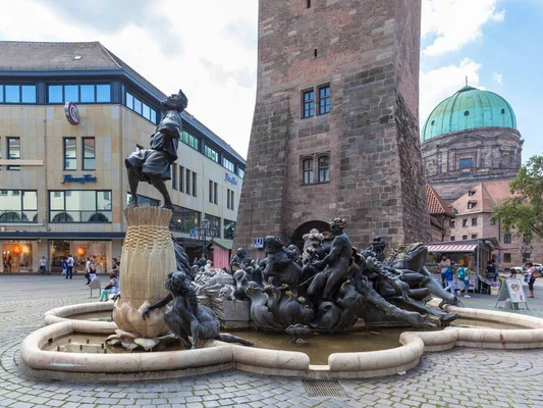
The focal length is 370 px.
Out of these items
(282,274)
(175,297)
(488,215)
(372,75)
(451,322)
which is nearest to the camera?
(175,297)

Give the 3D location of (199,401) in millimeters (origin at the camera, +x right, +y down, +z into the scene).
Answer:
(-766, 2090, 3905)

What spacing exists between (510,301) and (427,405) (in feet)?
31.1

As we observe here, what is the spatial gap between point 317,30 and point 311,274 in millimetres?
18495

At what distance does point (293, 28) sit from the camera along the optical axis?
72.5ft

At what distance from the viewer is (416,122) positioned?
22.7 m

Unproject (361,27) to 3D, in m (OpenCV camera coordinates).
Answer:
(4.85, -9.57, 19.93)

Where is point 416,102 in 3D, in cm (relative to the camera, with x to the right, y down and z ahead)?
(885, -620, 2252)

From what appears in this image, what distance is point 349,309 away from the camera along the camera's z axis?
645 centimetres

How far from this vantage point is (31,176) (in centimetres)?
2984

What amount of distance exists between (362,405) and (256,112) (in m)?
21.1

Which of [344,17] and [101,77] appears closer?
[344,17]

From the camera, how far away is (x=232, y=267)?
9.44 meters

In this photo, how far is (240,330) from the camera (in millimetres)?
6848

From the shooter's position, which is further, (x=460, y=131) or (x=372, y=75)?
(x=460, y=131)

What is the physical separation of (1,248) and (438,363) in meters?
35.4

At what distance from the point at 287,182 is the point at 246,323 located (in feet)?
50.0

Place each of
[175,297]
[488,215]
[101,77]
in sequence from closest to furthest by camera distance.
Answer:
[175,297]
[101,77]
[488,215]

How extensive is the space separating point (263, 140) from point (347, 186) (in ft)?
20.8

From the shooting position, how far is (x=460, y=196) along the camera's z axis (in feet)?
216

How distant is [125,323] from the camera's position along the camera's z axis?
537cm

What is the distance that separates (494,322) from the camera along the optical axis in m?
8.14

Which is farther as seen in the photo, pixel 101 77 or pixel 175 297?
pixel 101 77
